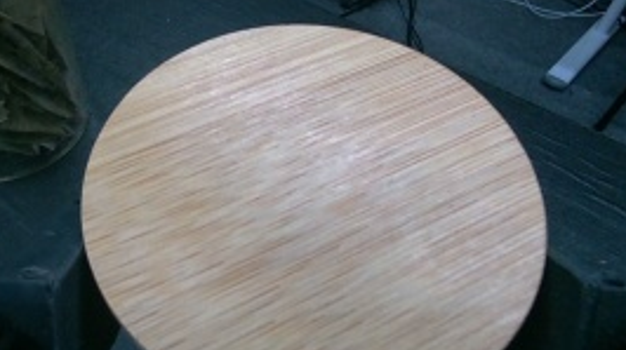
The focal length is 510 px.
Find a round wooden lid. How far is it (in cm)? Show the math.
Location: (316, 231)
Endpoints: (83, 225), (544, 225)
Size in pixels = 544 − 83 = 461 px
True size ≈ 5.5 cm
Distance = focal length × true size / size in pixels = 510 × 5.5 / 461 = 6.1 cm
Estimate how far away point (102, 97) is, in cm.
21.8
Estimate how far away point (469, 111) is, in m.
0.069
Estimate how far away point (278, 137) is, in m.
0.066
